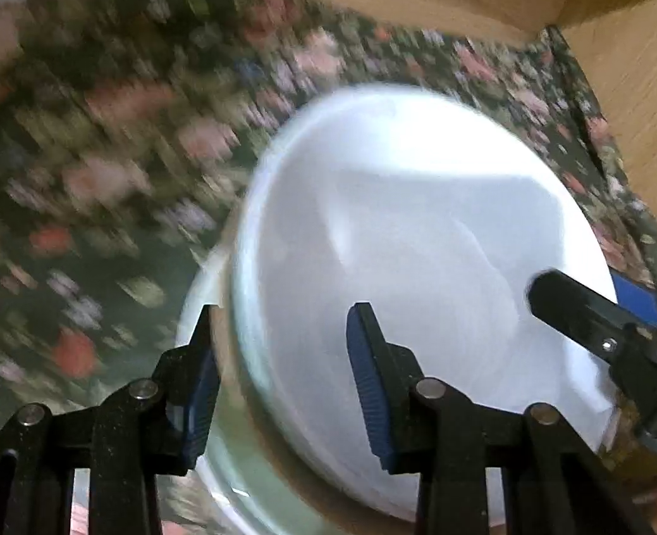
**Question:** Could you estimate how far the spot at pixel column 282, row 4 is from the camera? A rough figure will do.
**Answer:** About 27 cm

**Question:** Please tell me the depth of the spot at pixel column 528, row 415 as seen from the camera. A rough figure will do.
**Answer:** About 7 cm

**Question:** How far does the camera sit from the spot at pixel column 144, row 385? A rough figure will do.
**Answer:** About 8 cm

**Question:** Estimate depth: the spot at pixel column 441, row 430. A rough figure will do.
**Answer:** About 7 cm

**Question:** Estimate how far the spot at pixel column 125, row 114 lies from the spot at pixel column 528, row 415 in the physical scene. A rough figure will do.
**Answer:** About 26 cm

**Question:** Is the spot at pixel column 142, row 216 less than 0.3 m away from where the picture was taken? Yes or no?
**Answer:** Yes

